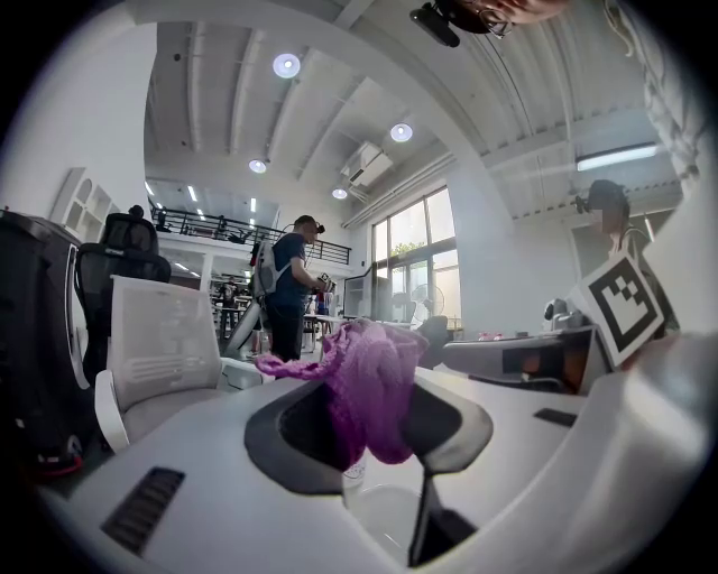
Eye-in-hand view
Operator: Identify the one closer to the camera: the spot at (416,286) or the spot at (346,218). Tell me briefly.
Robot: The spot at (416,286).
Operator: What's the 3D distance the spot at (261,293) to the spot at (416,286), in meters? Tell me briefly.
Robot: My estimate is 4.21 metres.
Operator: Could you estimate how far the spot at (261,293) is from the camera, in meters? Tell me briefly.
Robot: I'd estimate 1.09 metres.
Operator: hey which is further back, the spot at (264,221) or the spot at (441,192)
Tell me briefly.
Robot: Looks like the spot at (264,221).
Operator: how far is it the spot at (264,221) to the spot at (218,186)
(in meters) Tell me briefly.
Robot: I get 2.21 metres.
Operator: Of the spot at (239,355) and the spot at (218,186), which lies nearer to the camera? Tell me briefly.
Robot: It looks like the spot at (239,355) is nearer.
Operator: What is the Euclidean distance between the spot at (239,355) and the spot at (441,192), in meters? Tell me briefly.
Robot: Around 6.04 metres, point to point.
